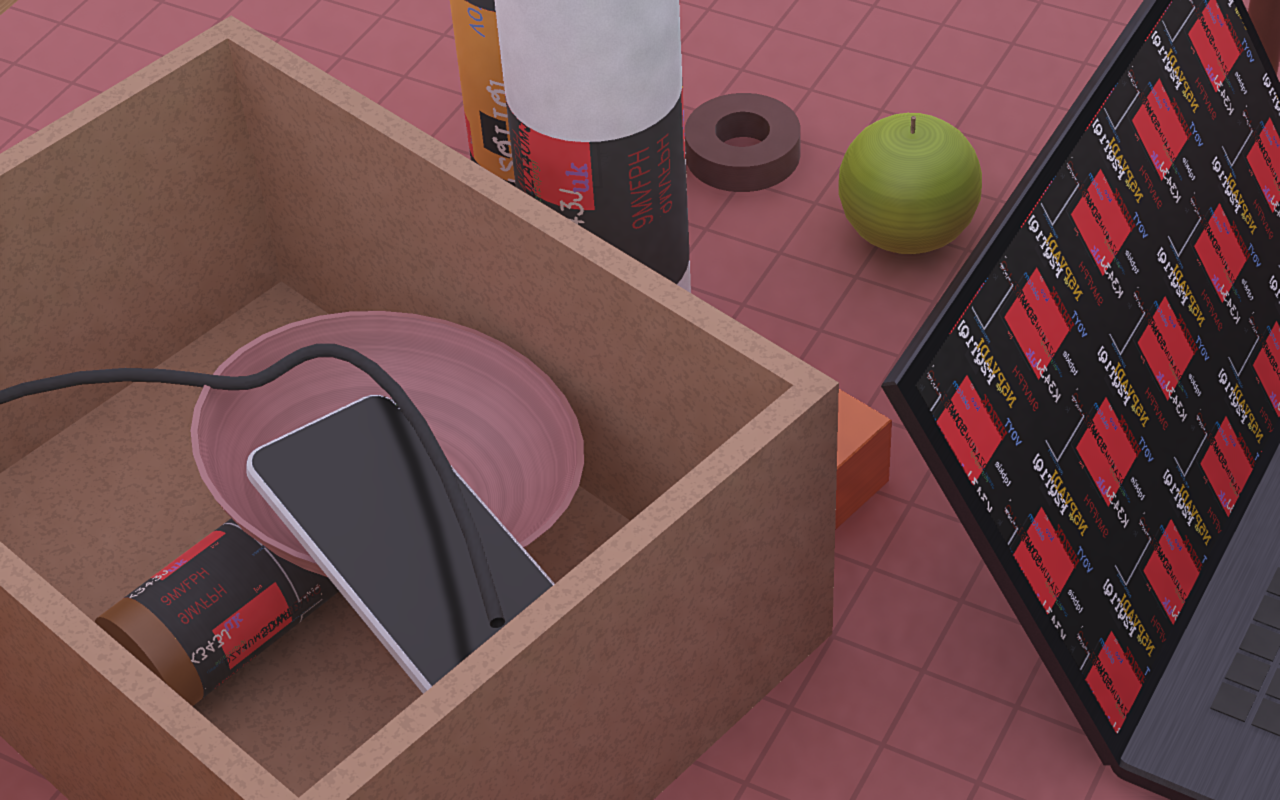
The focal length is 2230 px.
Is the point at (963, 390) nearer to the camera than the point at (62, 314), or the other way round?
The point at (963, 390)
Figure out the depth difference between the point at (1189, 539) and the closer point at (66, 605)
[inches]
Roughly 6.8 inches
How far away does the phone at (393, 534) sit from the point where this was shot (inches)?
Roughly 37.7 inches
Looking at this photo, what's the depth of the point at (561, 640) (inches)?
Roughly 33.9 inches
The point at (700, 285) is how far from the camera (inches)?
Roughly 48.3 inches
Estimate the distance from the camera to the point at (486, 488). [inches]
Roughly 41.6 inches
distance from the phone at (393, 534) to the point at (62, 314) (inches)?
Roughly 10.7 inches
